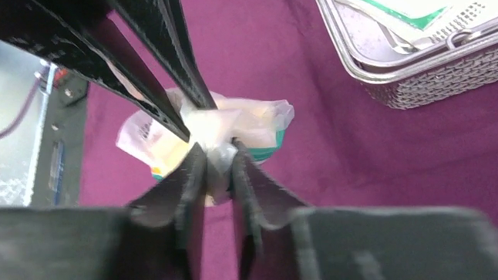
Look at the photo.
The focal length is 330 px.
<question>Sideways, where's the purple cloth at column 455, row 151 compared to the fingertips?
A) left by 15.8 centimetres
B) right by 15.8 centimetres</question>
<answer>B</answer>
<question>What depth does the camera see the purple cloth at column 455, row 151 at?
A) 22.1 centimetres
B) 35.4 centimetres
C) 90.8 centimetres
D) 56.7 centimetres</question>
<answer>A</answer>
